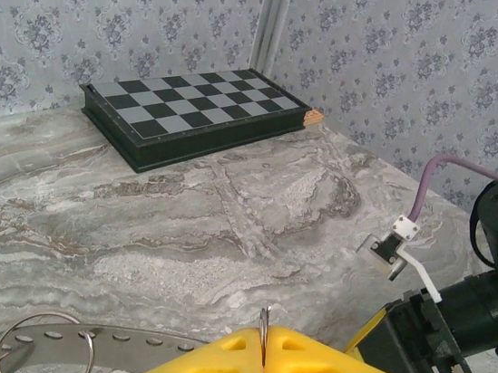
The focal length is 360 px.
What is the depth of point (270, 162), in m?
0.581
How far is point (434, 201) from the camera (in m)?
0.615
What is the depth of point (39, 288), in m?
0.331
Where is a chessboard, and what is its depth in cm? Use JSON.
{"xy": [164, 120], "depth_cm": 51.9}
